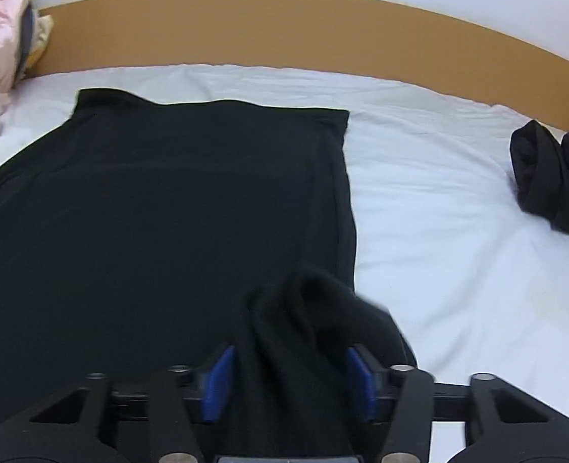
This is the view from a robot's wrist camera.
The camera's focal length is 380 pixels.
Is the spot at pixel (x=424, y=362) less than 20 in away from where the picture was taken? Yes
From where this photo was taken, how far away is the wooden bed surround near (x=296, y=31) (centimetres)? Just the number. 88
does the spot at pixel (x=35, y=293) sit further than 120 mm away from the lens Yes
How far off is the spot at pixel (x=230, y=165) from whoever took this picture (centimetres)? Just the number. 46
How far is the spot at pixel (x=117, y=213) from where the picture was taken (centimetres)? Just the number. 37
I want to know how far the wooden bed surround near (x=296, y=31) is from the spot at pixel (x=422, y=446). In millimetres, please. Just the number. 997
